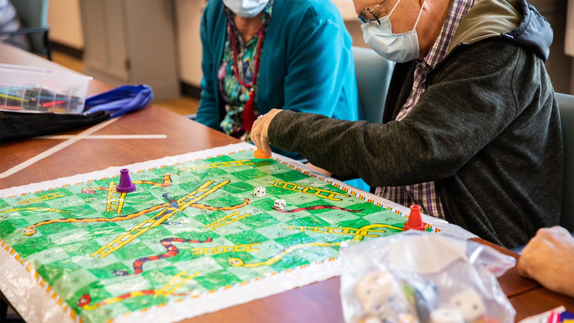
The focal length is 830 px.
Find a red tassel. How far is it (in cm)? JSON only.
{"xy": [249, 112], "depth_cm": 228.5}
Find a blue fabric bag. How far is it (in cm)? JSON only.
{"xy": [120, 99], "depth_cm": 231.0}
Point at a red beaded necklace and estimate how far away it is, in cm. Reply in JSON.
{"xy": [250, 102], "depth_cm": 228.7}
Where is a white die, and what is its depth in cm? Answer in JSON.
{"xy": [468, 304], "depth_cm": 127.6}
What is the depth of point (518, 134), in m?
1.677
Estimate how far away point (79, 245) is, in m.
1.504
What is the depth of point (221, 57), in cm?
237.7
